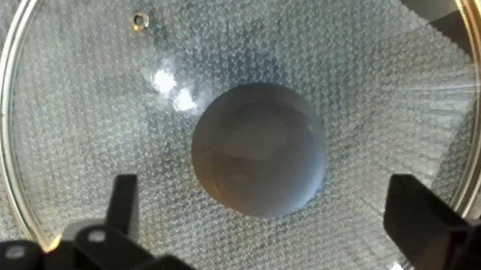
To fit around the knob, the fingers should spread 59 mm.
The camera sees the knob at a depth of 195 mm.
